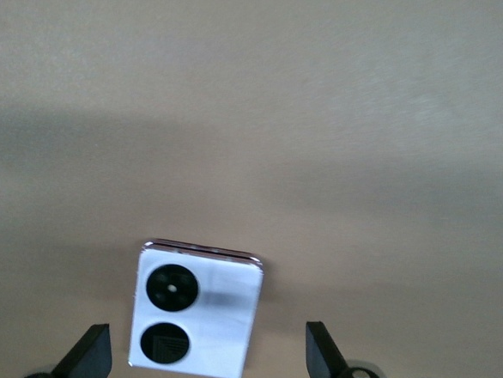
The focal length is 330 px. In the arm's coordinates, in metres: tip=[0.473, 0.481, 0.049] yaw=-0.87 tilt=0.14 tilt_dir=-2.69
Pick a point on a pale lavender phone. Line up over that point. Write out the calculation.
Pale lavender phone: at (196, 319)
Where the gripper would land: (213, 292)
Offset right in the picture: about -0.011 m
Offset up in the picture: about -0.018 m
Picture right, in the arm's axes = (cos(yaw), sin(yaw)) = (cos(-0.87), sin(-0.87)) = (0.645, -0.764)
Picture up, in the arm's axes = (-sin(yaw), cos(yaw)) = (0.764, 0.645)
Move = offset right * picture right + offset up * picture up = -0.011 * (0.645, -0.764) + (-0.018) * (0.764, 0.645) = (-0.021, -0.003) m
New position = tip + move = (0.473, 0.481) + (-0.021, -0.003) = (0.452, 0.478) m
Length of the move = sqrt((-0.021)^2 + (-0.003)^2) = 0.021 m
Lined up before moving (within 0.02 m)? 0.021 >= 0.02, so no
